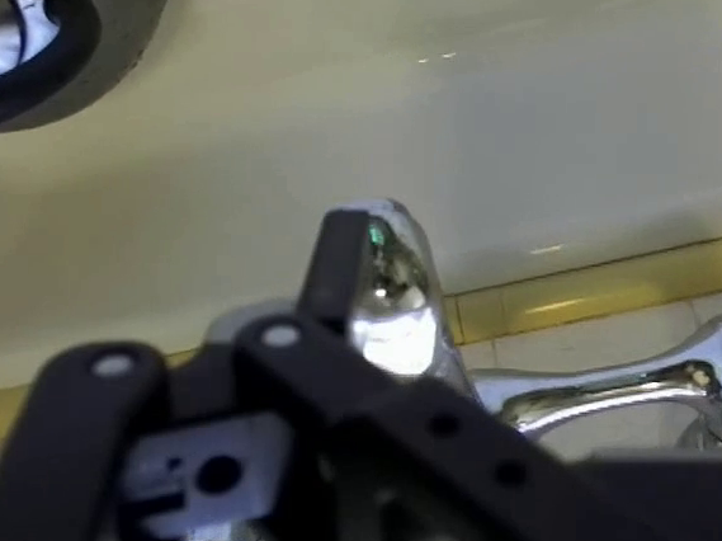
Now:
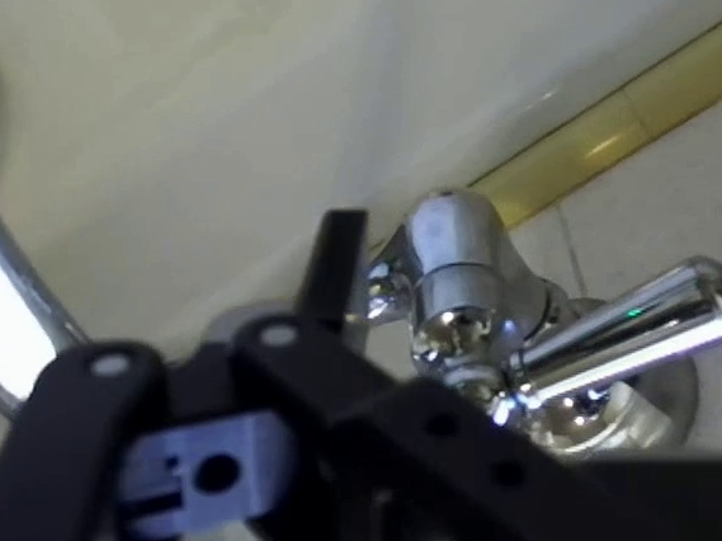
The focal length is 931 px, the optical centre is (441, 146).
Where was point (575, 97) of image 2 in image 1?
out of view
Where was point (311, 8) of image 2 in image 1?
[487, 43]
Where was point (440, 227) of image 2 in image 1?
out of view
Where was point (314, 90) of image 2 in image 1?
[465, 114]
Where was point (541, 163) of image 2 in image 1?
[683, 263]
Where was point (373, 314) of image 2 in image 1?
[667, 392]
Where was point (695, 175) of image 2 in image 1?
out of view
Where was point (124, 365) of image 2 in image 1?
on the gripper
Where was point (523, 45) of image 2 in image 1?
[691, 160]
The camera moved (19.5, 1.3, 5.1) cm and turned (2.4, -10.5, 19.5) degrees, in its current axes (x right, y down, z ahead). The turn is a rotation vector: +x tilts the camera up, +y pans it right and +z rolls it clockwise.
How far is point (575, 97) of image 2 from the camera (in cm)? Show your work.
In image 1: out of view, so can't triangulate
Depth by eye ≈ 42.7 cm
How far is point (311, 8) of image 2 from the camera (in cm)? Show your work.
In image 1: (487, 43)
Lens distortion: small
With the camera's turn undone = (487, 43) rotated by (-2.4, 10.5, -19.5) degrees = (626, 41)
Shift in x = 626 − 311 = 315 px
Pixels from centre = 626 − 441 = 185 px
Depth = (focal length × move right − pixels from centre × move ahead) ÷ shift = (931 × 19.5 − 185 × 5.1) ÷ 315 = (18154.5 − 943.5) ÷ 315 = 17211 ÷ 315 = 54.6 cm
